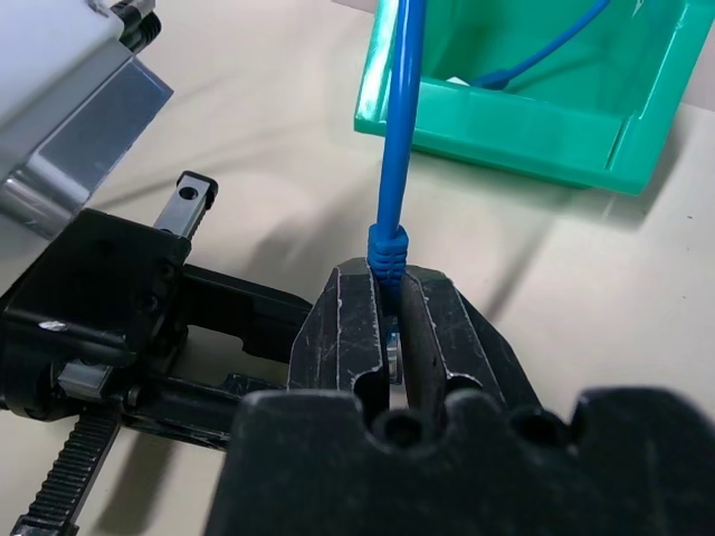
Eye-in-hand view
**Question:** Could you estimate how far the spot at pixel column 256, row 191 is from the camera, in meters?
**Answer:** 0.195

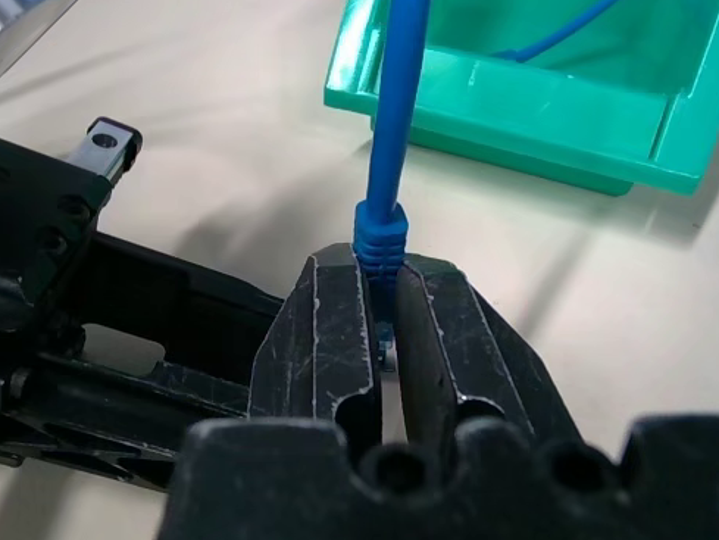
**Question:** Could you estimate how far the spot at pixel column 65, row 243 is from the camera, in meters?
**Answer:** 0.105

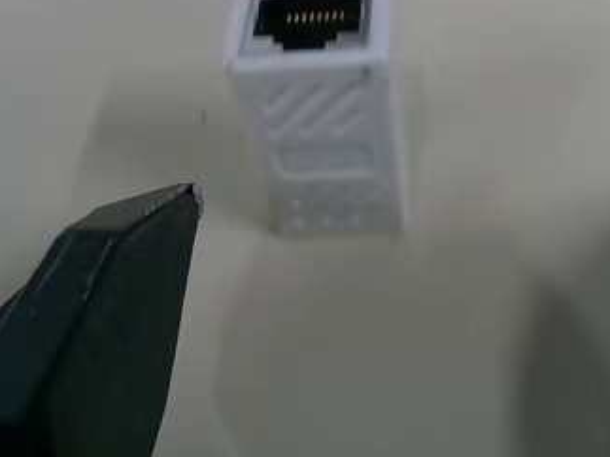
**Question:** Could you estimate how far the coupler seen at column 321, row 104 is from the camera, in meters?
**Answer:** 0.094

